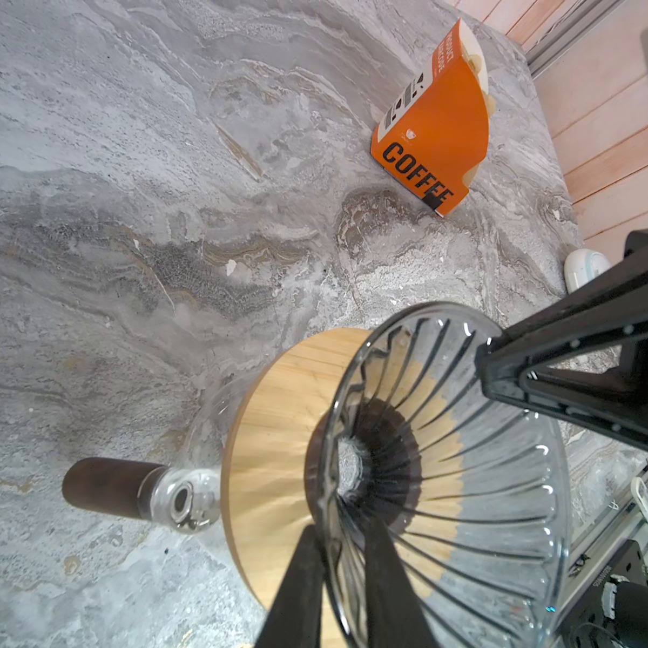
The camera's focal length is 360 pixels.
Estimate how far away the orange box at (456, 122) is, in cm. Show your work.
Actual size ≈ 9.2 cm
Edge pixels: (408, 84), (487, 146)
Size in pixels = sqrt((487 - 408)^2 + (146 - 84)^2) = 100 px
Depth = focal length * actual size / size in pixels = 360 * 9.2 / 100 = 33.1 cm
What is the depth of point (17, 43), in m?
0.231
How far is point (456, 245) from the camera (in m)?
0.430
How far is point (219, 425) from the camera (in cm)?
24.7
